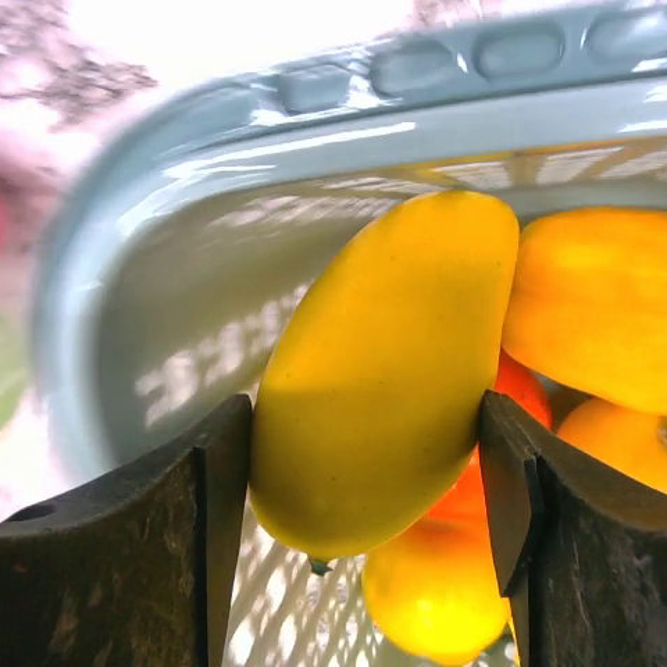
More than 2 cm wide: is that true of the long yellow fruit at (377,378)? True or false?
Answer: True
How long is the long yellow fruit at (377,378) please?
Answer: Probably 10.2 cm.
